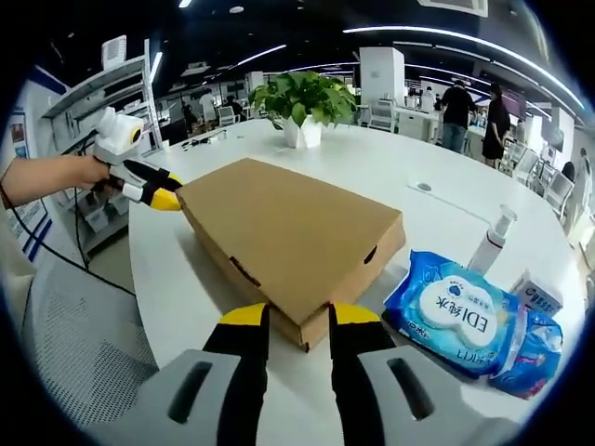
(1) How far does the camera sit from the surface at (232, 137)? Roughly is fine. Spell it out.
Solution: Forty inches
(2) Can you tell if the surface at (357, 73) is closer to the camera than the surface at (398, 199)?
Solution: No
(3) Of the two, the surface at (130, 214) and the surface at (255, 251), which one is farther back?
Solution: The surface at (130, 214)
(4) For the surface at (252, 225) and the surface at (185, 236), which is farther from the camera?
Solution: The surface at (185, 236)
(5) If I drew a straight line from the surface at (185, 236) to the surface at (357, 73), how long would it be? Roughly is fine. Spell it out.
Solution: Two hundred forty-three inches
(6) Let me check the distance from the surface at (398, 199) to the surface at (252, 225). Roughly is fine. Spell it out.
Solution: Thirteen inches
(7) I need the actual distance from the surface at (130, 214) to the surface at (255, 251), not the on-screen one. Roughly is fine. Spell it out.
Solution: Twenty-one inches
